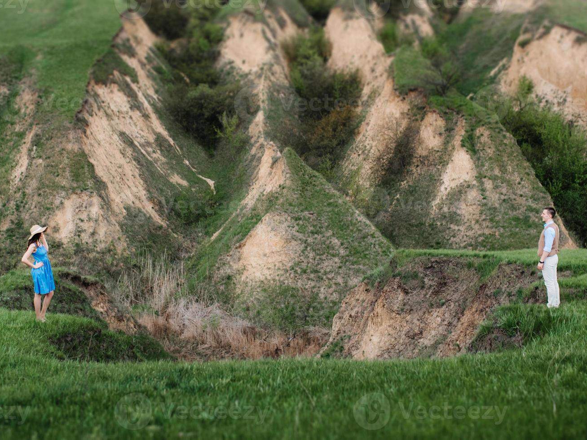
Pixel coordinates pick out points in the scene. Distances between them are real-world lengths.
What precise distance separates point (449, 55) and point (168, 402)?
44073 millimetres

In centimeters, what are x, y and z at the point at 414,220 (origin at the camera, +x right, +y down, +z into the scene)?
(645, 4, 2916)

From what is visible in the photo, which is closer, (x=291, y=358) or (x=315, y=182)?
(x=291, y=358)

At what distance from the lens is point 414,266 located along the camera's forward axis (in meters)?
14.9

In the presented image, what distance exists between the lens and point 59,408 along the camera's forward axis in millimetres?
4796

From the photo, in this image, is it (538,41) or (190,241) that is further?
(538,41)

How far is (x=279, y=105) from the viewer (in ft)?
120

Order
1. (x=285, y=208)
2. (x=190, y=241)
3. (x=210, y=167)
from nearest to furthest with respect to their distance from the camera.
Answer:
(x=285, y=208) → (x=190, y=241) → (x=210, y=167)

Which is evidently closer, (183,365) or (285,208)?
(183,365)

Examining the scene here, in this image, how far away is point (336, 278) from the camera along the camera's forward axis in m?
20.6

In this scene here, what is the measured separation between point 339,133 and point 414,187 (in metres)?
6.53

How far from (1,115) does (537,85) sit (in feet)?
108

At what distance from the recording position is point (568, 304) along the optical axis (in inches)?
358

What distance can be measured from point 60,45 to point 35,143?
873 cm

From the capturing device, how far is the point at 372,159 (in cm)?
3244

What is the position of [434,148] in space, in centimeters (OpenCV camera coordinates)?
(807, -409, 3116)

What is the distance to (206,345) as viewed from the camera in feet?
58.2

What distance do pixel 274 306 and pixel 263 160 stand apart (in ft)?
36.1

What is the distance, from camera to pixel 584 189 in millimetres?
29814

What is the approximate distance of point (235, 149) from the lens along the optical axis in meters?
34.1

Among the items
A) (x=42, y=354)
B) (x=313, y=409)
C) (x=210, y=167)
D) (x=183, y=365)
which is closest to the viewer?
(x=313, y=409)

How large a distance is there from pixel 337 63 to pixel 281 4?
8.77 metres

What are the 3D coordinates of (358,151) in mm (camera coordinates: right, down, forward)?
(3946, -4157, 33271)
